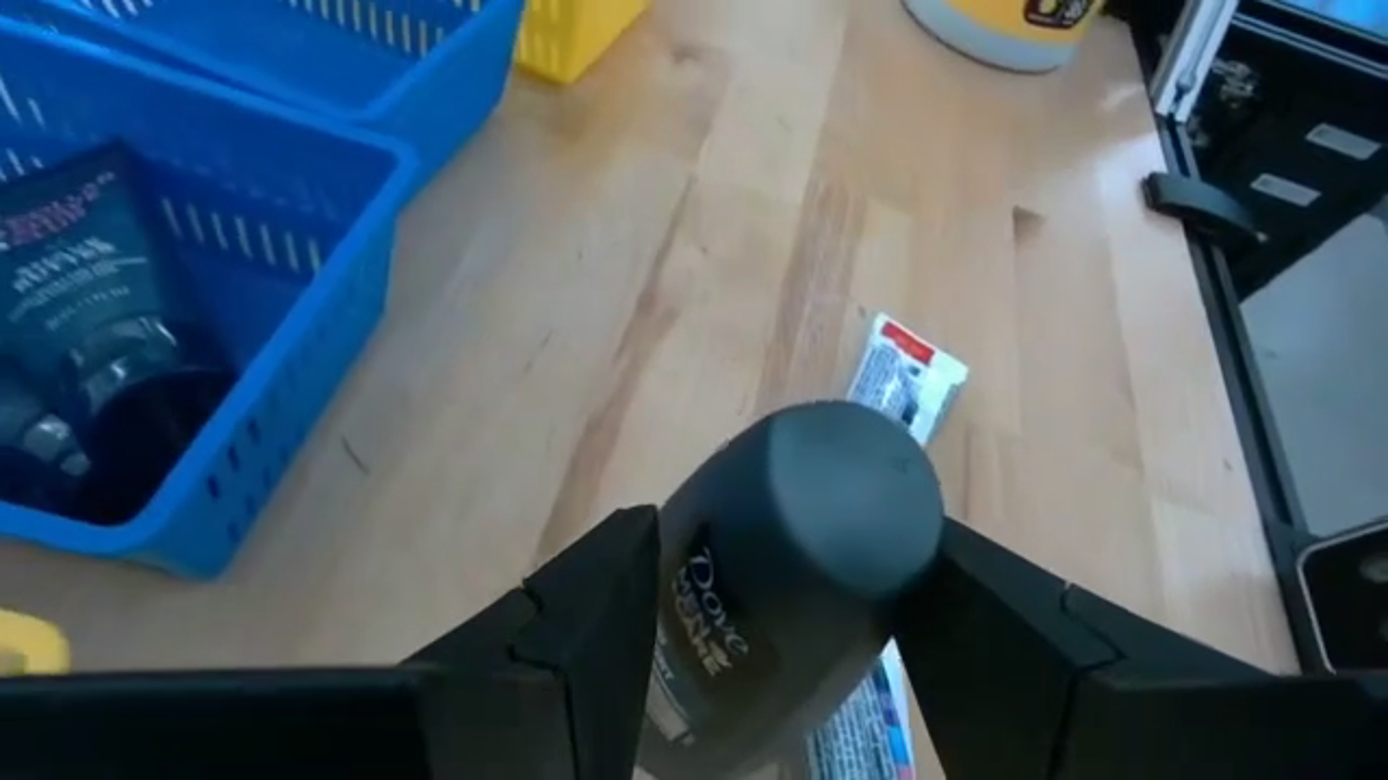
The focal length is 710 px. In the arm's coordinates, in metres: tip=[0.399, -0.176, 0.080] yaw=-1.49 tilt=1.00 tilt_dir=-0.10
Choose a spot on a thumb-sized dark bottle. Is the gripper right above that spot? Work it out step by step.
Thumb-sized dark bottle: pixel (803, 521)
Going straight down, the gripper lands at: (764, 519)
Offset right in the picture ≈ -0.004 m
Offset up in the picture ≈ -0.012 m
Picture right, in the arm's axes = (cos(yaw), sin(yaw)) = (cos(-1.49), sin(-1.49)) = (0.081, -0.997)
Picture up, in the arm's axes = (-sin(yaw), cos(yaw)) = (0.997, 0.081)
Move = offset right * picture right + offset up * picture up = -0.004 * (0.081, -0.997) + (-0.012) * (0.997, 0.081) = (-0.012, 0.003) m
Goal = tip + move = (0.399, -0.176) + (-0.012, 0.003) = (0.387, -0.173) m
Length of the move = sqrt((-0.012)^2 + 0.003^2) = 0.012 m
Lined up (within 0.02 m)? 0.012 < 0.02, so yes
